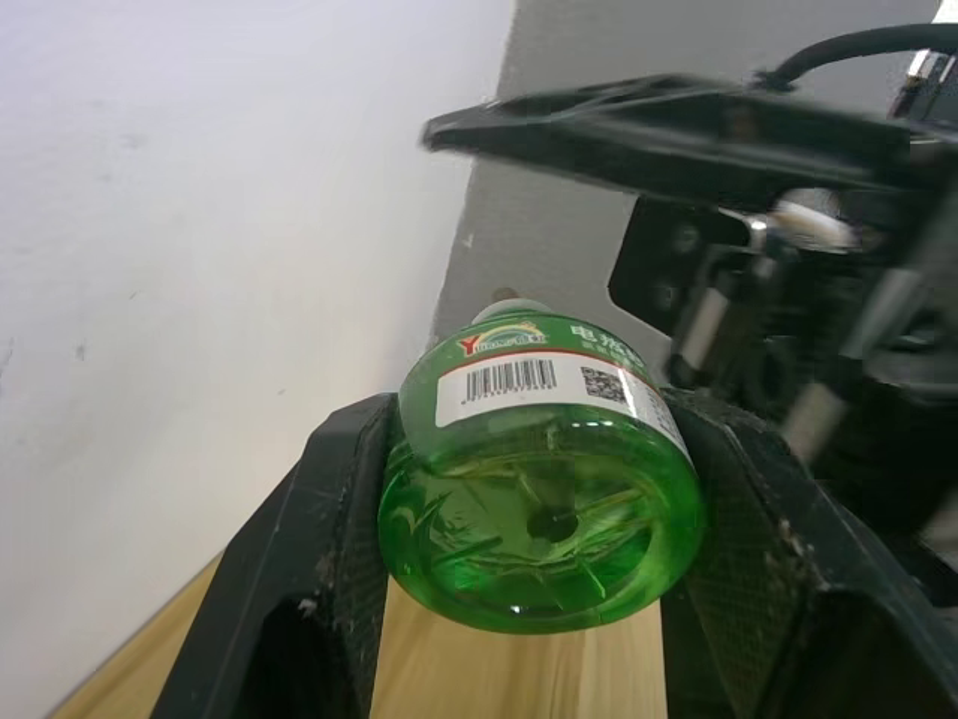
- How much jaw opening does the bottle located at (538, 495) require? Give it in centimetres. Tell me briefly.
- The bottle located at (538, 495) is approximately 4.1 centimetres in width.
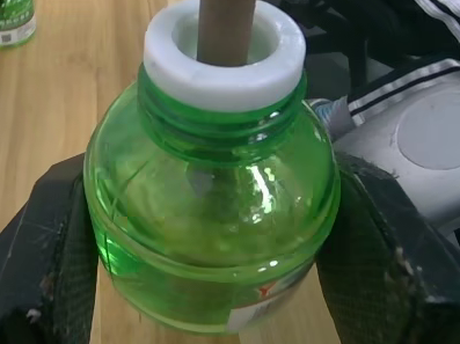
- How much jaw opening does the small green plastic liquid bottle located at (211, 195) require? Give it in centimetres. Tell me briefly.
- The small green plastic liquid bottle located at (211, 195) is approximately 4.1 centimetres in width.
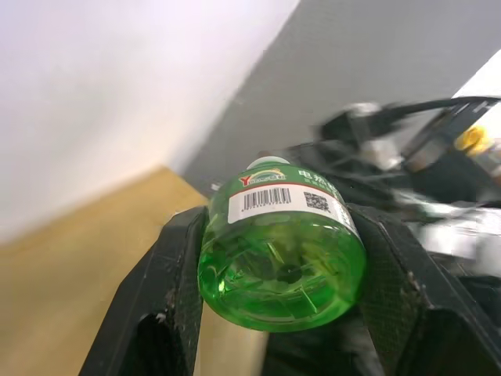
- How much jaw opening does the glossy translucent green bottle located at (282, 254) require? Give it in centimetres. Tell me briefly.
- The glossy translucent green bottle located at (282, 254) is approximately 4.2 centimetres in width.
